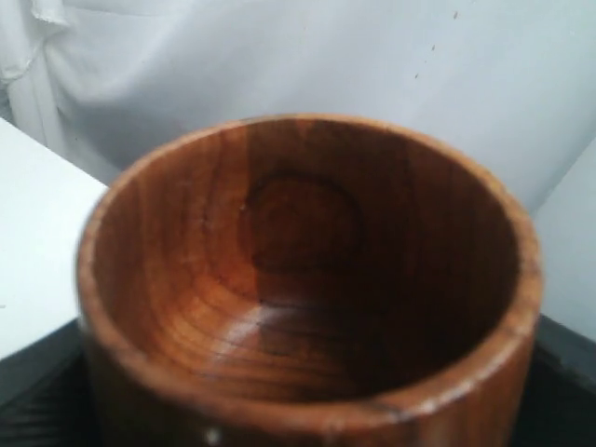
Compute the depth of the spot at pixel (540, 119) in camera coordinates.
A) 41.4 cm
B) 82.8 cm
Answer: A)
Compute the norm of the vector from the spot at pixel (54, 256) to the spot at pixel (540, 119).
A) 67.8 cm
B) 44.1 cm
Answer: B)
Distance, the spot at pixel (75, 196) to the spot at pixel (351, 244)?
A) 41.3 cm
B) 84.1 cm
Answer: A)
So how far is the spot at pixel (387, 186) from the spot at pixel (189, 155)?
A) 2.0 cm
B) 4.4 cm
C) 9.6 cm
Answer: B)
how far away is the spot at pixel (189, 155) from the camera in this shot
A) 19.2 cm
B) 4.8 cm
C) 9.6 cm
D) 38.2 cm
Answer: C)
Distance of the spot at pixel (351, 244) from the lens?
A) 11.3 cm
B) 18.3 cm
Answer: A)
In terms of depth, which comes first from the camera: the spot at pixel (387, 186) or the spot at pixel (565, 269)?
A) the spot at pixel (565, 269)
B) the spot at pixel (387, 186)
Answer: B)
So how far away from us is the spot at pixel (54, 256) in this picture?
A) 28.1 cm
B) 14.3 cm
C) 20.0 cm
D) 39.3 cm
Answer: D)
